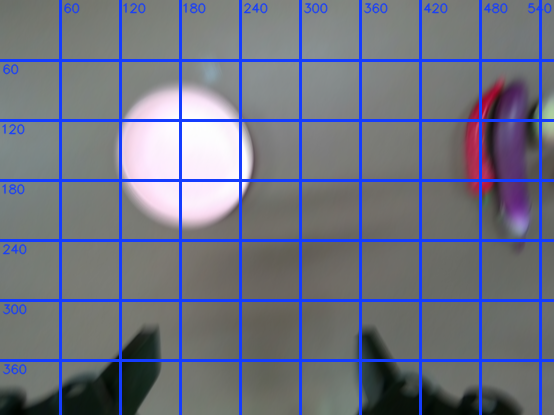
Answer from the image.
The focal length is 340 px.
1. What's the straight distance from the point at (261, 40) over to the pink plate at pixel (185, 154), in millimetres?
As the crow flies, the point at (261, 40) to the pink plate at pixel (185, 154) is 198mm.
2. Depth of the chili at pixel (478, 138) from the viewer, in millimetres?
The chili at pixel (478, 138) is at a depth of 477mm.
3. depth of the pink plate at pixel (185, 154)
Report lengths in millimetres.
The pink plate at pixel (185, 154) appears at a camera distance of 504mm.
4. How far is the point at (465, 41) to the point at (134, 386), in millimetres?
The point at (134, 386) lies at a distance from the point at (465, 41) of about 549mm.
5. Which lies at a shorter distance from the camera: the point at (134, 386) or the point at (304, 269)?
In the depth comparison of the point at (134, 386) and the point at (304, 269), the closer one is the point at (134, 386).
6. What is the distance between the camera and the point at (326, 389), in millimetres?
The point at (326, 389) is at a depth of 611mm.
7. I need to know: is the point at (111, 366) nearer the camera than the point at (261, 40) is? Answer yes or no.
Yes.
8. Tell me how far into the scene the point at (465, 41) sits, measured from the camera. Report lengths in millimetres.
In this image, the depth of the point at (465, 41) is roughly 461mm.
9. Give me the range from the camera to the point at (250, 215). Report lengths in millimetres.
The camera is separated from the point at (250, 215) by 535mm.
